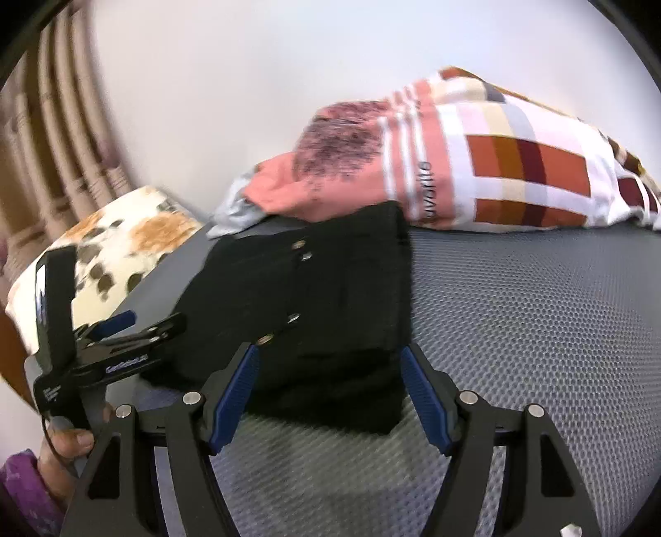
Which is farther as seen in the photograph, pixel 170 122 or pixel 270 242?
pixel 170 122

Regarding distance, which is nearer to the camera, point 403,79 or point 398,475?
point 398,475

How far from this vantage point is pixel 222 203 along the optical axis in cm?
47.7

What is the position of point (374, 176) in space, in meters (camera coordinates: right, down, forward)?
(0.052, -0.117, 0.267)

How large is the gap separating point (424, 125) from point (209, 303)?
0.30m

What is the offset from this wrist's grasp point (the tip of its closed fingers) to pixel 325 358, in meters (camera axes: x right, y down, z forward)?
(-0.003, 0.007, 0.007)

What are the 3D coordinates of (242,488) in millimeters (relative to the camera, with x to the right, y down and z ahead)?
(-57, 137, 118)

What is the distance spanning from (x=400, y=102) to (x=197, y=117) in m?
0.49

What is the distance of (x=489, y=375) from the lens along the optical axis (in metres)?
0.14

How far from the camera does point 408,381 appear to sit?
9.8cm

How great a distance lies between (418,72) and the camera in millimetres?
291

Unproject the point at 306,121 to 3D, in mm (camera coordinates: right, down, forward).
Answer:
(-43, -305, 421)

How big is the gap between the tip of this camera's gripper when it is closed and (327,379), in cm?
2.0

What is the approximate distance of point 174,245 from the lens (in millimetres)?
532

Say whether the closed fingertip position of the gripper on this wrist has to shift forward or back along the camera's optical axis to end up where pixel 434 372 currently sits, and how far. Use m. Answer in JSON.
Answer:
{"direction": "back", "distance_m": 0.044}

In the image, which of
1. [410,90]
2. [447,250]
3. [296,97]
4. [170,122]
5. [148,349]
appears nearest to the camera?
[148,349]

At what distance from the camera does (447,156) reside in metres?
0.22

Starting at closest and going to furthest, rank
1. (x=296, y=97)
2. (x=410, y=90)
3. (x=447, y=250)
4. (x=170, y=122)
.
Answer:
(x=447, y=250), (x=410, y=90), (x=296, y=97), (x=170, y=122)

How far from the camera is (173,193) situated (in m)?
0.69

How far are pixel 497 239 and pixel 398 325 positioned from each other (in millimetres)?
198

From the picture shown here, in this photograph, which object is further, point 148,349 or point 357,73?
point 357,73

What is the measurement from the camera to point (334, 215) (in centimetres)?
32.9

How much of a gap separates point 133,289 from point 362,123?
52.4cm

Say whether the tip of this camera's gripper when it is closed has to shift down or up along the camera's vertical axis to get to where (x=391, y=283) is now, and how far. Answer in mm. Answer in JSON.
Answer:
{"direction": "up", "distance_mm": 34}

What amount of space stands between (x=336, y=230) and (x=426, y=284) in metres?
0.10

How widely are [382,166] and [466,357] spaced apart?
215 mm

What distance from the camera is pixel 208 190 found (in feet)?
2.06
